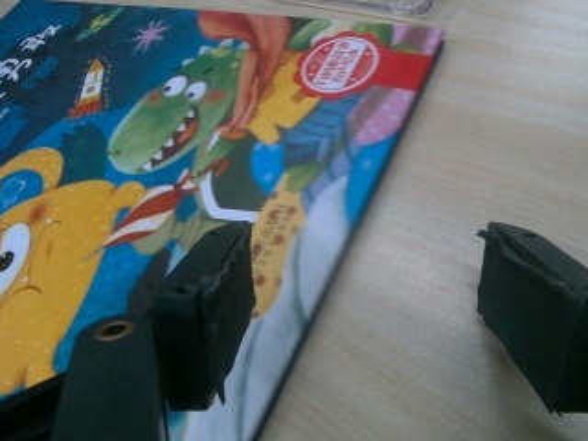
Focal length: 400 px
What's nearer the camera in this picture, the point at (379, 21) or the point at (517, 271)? the point at (517, 271)
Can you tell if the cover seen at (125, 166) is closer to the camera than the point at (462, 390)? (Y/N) N
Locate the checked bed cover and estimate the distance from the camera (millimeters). no checked bed cover visible
